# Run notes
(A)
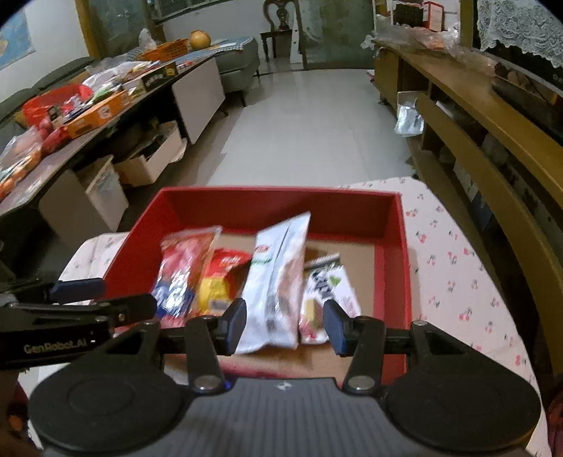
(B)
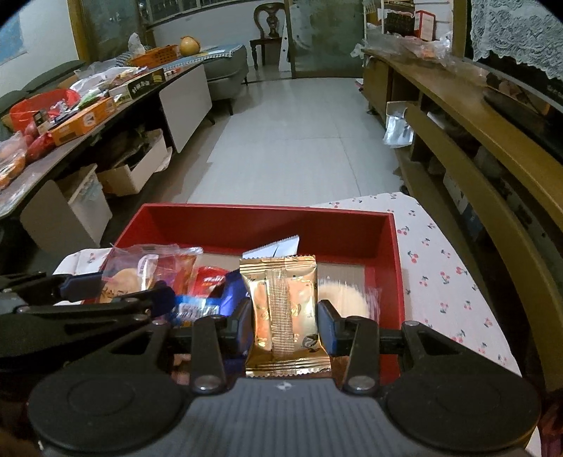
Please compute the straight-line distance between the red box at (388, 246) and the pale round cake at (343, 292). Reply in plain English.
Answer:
I'd say 65 millimetres.
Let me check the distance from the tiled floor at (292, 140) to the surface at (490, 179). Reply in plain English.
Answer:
About 928 millimetres.
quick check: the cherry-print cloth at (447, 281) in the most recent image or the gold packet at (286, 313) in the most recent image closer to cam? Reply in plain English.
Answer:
Going with the gold packet.
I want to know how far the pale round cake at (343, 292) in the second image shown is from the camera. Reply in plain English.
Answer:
That's 196 millimetres.
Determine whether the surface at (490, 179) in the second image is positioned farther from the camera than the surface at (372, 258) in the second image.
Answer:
Yes.
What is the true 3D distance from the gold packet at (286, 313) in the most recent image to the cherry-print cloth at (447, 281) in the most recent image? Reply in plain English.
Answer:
219 millimetres
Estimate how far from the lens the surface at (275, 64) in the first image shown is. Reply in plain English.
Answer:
2337 millimetres or so.
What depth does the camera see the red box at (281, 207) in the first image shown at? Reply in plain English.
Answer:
Estimated at 286 millimetres.
